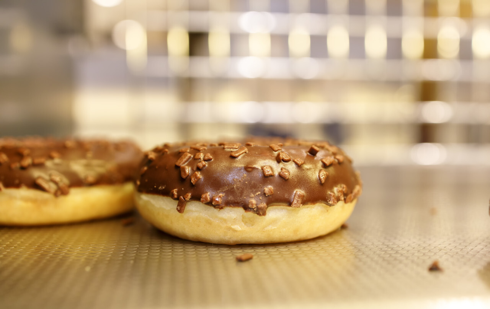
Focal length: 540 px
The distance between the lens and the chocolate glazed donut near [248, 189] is 21cm.
